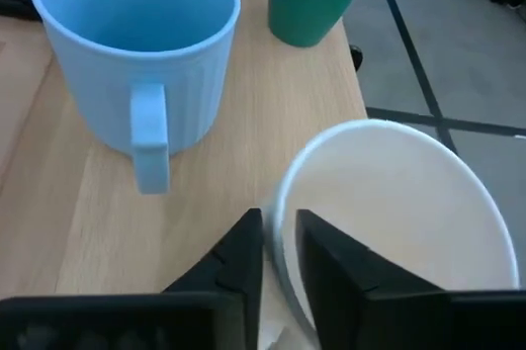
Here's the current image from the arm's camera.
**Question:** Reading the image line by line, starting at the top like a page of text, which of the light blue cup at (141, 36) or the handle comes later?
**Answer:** the handle

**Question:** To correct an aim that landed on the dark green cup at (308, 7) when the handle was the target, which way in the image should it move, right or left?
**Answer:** left

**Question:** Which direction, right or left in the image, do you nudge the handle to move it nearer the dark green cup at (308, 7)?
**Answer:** right

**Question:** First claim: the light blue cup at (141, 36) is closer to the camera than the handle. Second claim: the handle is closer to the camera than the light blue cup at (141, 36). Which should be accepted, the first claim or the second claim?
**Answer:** the second claim

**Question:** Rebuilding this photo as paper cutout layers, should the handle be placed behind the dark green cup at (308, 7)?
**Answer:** no

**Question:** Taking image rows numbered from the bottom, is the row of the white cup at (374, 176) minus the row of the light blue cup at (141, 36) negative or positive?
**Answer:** negative

